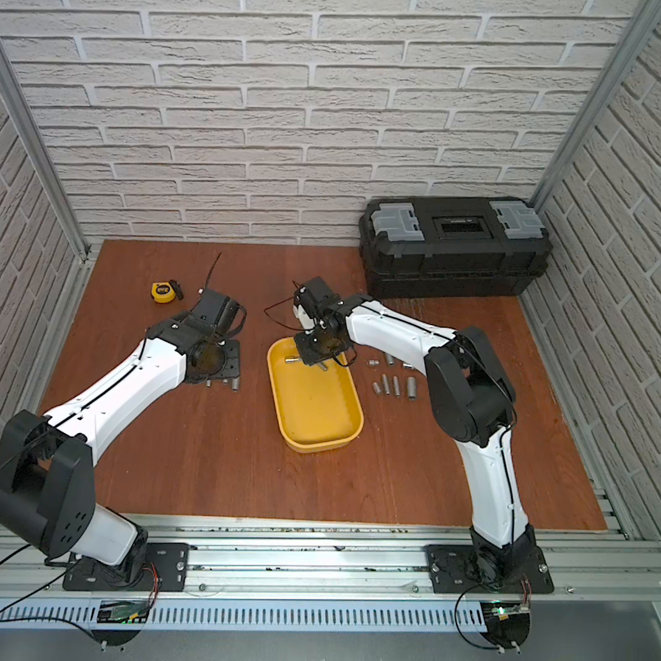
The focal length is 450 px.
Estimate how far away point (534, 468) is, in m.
0.870
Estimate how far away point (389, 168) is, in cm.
107.8
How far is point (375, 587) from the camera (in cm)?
74.8
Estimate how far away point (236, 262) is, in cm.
122.1
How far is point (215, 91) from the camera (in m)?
0.930
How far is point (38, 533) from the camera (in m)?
0.433
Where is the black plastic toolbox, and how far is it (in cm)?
(410, 246), 100.7 cm
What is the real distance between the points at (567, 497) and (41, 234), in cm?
124.3
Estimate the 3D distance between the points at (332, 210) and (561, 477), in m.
0.762
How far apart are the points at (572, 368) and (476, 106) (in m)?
0.623
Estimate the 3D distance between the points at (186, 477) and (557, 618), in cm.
66.0
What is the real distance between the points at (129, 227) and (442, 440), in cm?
92.6
